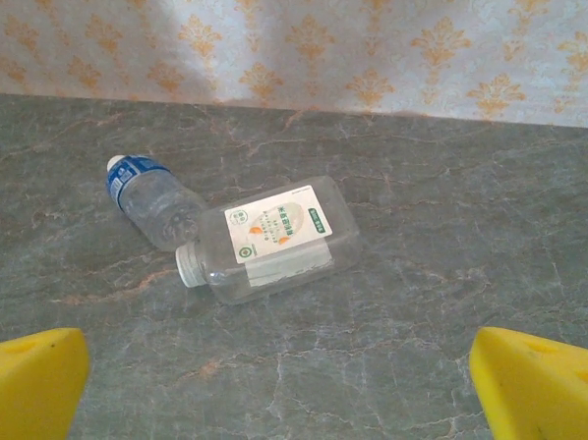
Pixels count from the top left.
<question>Suppose the blue-labelled bottle located at x=151, y=198 gets flicked horizontally so it crosses the whole picture before leaving. Does it go right or left?</question>
<answer>Right</answer>
<question>Were the wrist camera rolled upside down about its lens axis, would the flat-sided bottle located at x=278, y=240 show up to the right or left of the blue-labelled bottle located at x=151, y=198?</question>
<answer>Left</answer>
